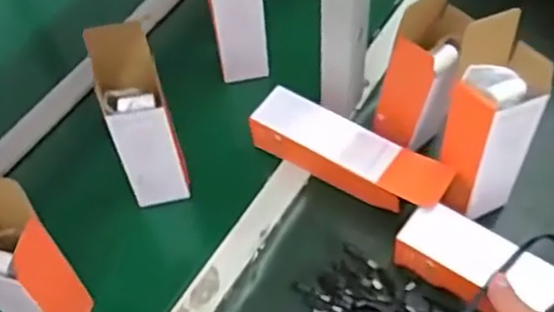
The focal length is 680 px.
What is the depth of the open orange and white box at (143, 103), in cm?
75.9
